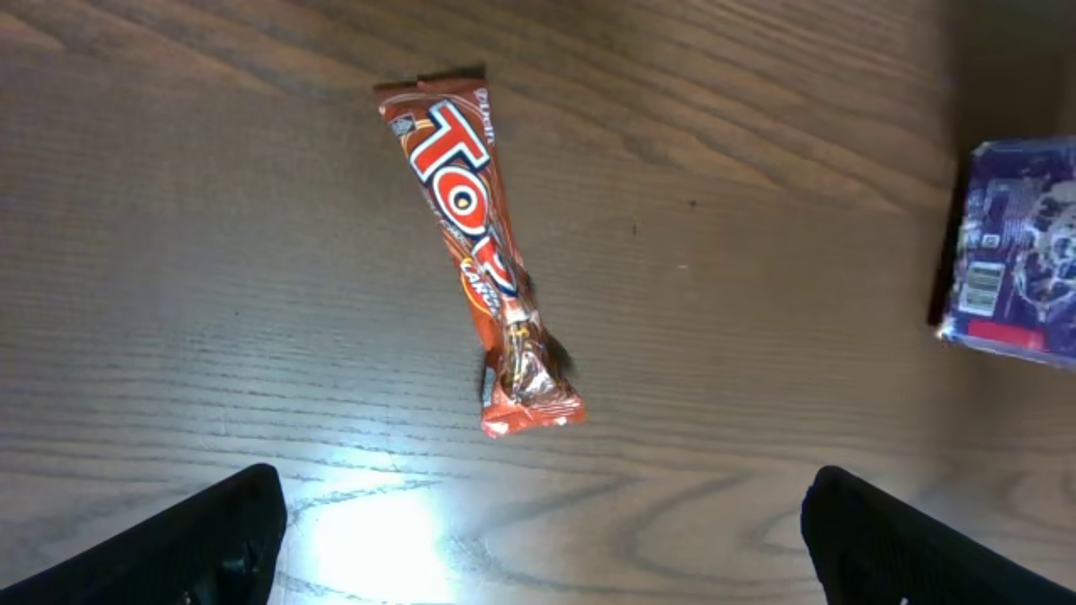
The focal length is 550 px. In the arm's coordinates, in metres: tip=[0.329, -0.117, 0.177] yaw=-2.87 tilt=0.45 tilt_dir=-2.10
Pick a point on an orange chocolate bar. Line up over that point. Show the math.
Orange chocolate bar: at (488, 276)
Going straight down, the gripper lands at: (418, 316)
Offset right in the image ≈ 0.028 m
Offset up in the image ≈ 0.022 m
Image right, in the arm's axes = (cos(yaw), sin(yaw)) = (cos(-2.87), sin(-2.87)) = (-0.963, -0.268)
Image up, in the arm's axes = (-sin(yaw), cos(yaw)) = (0.268, -0.963)
Move = offset right · image right + offset up · image up = 0.028 · (-0.963, -0.268) + 0.022 · (0.268, -0.963) = (-0.021, -0.029) m
Goal = tip + move = (0.329, -0.117) + (-0.021, -0.029) = (0.308, -0.146) m
Distance to move = √((-0.021)² + (-0.029)²) = 0.036 m
Lined up before moving (within 0.02 m)? 0.036 ≥ 0.02, so no
